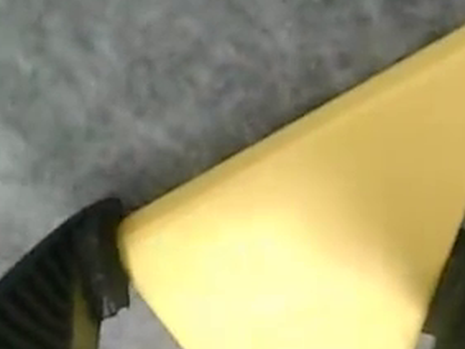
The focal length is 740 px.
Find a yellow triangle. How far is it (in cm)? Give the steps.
Location: (288, 265)
Endpoints: (202, 175), (440, 265)
Size in the image = sqrt((440 - 202)^2 + (265 - 175)^2) = 254 px
True size: about 3.6 cm
Depth = focal length * true size / size in the image = 740 * 3.6 / 254 = 10.5 cm
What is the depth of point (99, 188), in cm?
11.9
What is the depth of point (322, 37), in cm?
10.6
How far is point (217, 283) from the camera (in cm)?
11.5
